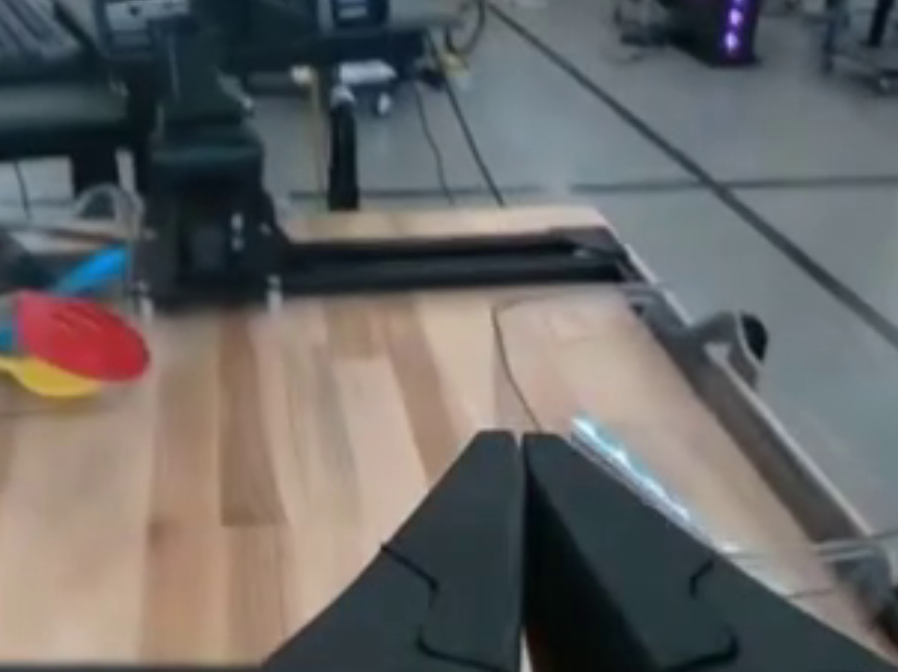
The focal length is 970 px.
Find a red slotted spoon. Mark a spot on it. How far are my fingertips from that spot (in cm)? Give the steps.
Where the fingertips would meet: at (523, 469), depth ≈ 10.9 cm
Red slotted spoon: at (75, 334), depth ≈ 57.2 cm
Forward = object depth - fingertip depth = 57.2 - 10.9 = 46.3 cm
Right of the fingertips ≈ -22.1 cm
Down from the fingertips ≈ -0.1 cm
Total distance = √(forward² + right² + down²) = √(46.3² + (-22.1)² + (-0.1)²) = 51.3 cm
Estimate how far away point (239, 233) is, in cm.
82.0
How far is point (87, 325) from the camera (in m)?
0.579
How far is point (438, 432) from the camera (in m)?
0.677
